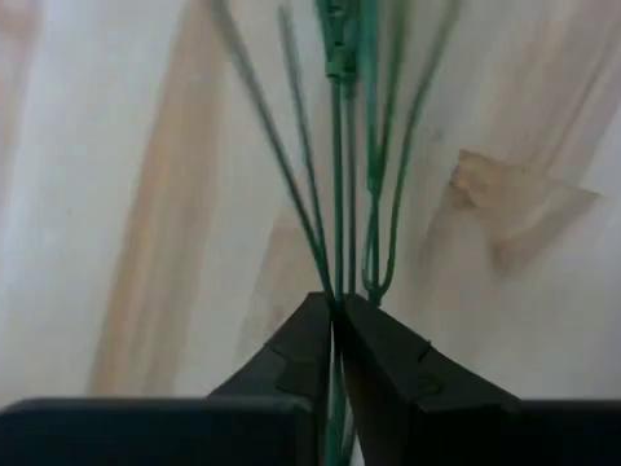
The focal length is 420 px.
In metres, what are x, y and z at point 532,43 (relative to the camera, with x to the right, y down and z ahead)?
(0.063, -0.054, 0.120)

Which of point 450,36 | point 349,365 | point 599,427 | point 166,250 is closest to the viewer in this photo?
point 599,427

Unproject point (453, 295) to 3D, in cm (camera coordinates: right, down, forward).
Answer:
(4.6, 2.0, 13.5)

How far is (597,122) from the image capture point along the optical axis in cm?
12.2

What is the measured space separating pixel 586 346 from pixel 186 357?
0.133 metres

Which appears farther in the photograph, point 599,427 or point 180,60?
point 180,60

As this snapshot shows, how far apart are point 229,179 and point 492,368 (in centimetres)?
10.6

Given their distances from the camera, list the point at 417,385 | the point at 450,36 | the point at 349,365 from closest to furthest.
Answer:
the point at 417,385 < the point at 349,365 < the point at 450,36

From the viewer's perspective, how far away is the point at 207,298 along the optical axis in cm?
14.4

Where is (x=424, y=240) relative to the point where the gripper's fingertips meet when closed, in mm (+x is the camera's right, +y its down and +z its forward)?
(29, -18, 23)

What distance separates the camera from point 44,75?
13.6cm

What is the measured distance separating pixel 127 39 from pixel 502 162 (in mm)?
123

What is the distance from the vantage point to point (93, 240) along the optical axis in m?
0.145

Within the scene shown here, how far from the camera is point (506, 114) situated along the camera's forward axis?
124 millimetres

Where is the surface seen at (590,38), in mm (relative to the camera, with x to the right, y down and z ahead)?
(78, -54, 119)

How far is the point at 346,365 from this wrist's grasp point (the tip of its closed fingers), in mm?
19

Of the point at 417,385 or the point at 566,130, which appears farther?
the point at 566,130

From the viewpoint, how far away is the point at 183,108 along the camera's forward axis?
0.133m

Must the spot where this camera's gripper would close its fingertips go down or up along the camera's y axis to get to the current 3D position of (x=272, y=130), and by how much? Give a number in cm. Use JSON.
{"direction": "up", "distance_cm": 5.2}

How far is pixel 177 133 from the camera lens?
0.135 m

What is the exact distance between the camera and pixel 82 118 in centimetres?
13.7

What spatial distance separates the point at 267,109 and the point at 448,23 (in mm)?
58

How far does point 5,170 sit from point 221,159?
0.079m

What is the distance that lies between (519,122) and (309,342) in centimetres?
9.4

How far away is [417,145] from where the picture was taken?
128mm

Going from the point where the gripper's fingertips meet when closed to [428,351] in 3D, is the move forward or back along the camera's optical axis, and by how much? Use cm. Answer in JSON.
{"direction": "back", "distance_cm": 3.7}

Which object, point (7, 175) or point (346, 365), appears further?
point (7, 175)
